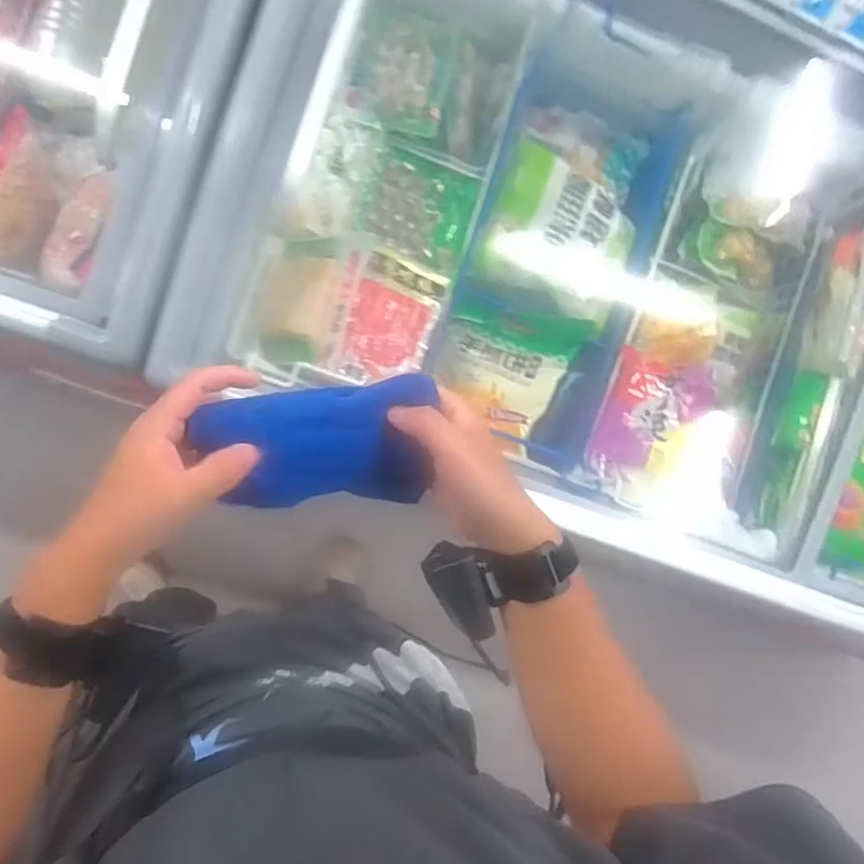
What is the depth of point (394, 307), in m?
0.84
